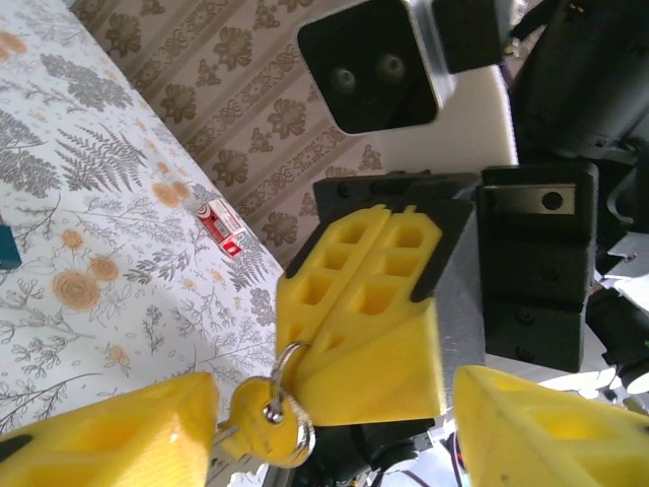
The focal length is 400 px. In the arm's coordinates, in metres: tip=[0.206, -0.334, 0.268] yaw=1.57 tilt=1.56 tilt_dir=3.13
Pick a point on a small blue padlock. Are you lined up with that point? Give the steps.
Small blue padlock: pixel (10, 258)
Spot straight below the gripper: (335, 388)
Error right in the image ≈ -0.109 m
Error up in the image ≈ 0.194 m
Image right, in the arm's axes = (cos(yaw), sin(yaw)) = (cos(1.57), sin(1.57)) = (0.001, 1.000)
Image up, in the arm's axes = (-sin(yaw), cos(yaw)) = (-1.000, 0.001)
Move = error right * image right + error up * image up = -0.109 * (0.001, 1.000) + 0.194 * (-1.000, 0.001) = (-0.194, -0.109) m
New position = tip + move = (0.206, -0.334) + (-0.194, -0.109) = (0.012, -0.443) m
Distance to move = sqrt((-0.194)^2 + (-0.109)^2) = 0.223 m
Lined up (within 0.02 m)? 0.223 >= 0.02, so no
